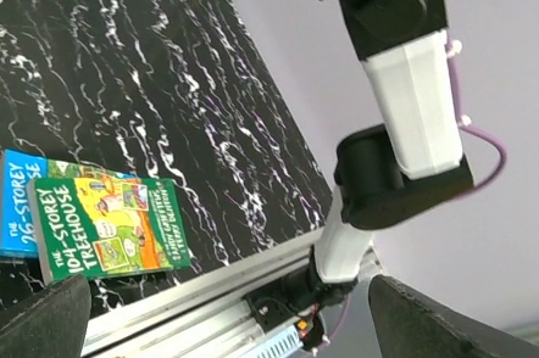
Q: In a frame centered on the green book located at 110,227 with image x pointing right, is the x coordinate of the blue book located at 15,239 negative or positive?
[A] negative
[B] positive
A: A
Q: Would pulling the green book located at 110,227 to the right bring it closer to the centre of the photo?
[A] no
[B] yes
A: B
